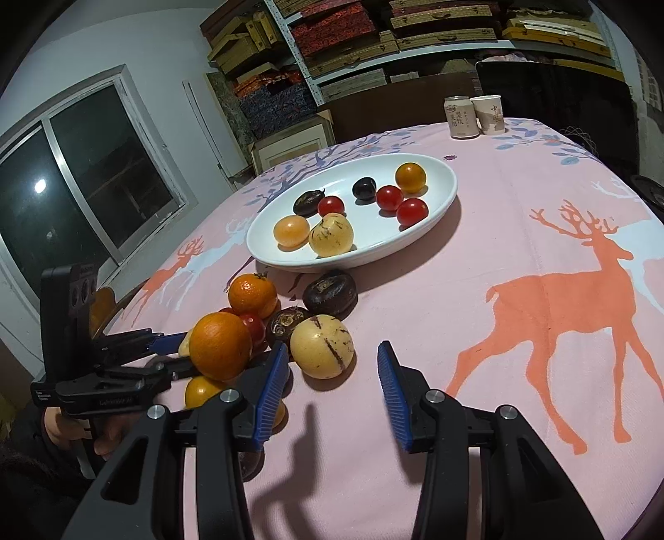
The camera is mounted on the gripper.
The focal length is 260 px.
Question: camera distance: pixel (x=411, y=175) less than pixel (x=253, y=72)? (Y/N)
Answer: Y.

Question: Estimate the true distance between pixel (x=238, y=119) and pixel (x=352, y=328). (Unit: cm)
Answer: 192.1

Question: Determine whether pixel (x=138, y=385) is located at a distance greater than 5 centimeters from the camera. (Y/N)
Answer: Y.

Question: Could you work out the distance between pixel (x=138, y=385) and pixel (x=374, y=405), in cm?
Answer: 14.9

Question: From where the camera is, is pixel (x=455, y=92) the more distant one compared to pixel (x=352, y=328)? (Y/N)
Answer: Y.

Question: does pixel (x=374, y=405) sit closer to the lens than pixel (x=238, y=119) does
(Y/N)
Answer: Y.

